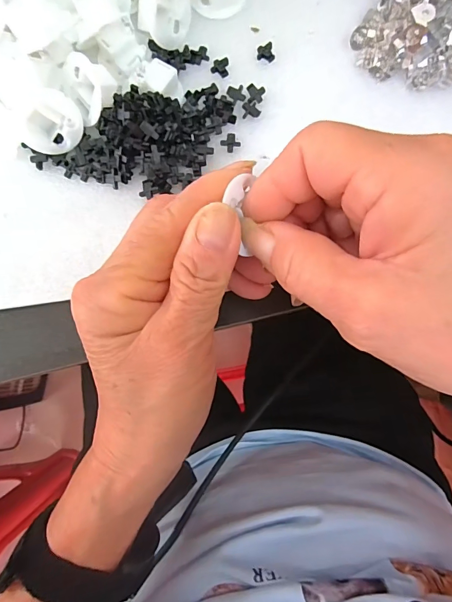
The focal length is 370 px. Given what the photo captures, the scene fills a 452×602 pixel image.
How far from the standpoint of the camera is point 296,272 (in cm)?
13.1

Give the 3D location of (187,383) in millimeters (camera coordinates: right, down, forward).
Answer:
(-15, 31, 140)

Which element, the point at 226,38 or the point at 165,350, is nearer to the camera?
the point at 165,350

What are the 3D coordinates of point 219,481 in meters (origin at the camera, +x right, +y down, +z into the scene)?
(-0.005, 0.143, 0.293)

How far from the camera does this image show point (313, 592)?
0.21 metres

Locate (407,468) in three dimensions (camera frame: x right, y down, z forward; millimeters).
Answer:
(159, 147, 325)

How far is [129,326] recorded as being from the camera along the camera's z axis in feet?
0.46

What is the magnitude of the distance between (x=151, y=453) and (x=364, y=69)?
23.0 centimetres

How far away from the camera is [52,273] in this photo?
0.20 metres

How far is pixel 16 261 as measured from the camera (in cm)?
19.9

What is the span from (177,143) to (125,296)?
10.4 centimetres

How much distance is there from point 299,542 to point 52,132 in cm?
28.5

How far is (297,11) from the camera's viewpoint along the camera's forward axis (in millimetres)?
219

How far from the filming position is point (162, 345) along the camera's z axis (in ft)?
0.44

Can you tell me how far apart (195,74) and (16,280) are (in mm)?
151

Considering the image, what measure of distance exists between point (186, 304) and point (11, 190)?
0.461 ft

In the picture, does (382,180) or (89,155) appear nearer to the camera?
(382,180)

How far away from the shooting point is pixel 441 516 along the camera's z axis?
27.4cm

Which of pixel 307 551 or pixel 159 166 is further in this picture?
pixel 307 551

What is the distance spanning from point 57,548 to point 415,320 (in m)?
0.17

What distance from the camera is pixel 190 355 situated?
5.43 inches

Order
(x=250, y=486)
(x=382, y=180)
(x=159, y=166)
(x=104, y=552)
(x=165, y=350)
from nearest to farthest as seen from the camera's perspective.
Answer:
(x=382, y=180) → (x=165, y=350) → (x=104, y=552) → (x=159, y=166) → (x=250, y=486)

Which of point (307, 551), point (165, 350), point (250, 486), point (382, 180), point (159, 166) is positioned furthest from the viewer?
point (250, 486)
